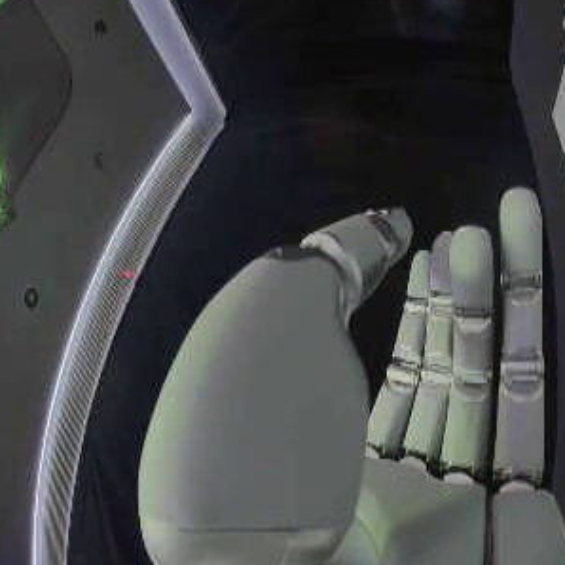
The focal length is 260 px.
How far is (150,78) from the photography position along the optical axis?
3.403ft

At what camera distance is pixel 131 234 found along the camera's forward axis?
1.316 meters

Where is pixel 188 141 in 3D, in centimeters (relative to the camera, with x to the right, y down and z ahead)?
(-52.4, -60.0, 130.0)

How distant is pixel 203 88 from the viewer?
118.2 cm

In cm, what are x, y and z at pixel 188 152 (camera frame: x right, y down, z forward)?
(-52.7, -55.7, 132.4)

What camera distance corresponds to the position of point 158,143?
1.242 metres

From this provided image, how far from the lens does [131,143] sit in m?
1.155

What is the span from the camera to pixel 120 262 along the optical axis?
1.325 metres

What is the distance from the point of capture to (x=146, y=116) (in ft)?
3.719

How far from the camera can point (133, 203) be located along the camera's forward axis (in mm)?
1309

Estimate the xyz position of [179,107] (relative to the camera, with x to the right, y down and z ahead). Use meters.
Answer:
(-0.561, -0.713, 1.199)

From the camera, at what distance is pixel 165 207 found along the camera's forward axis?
1372mm
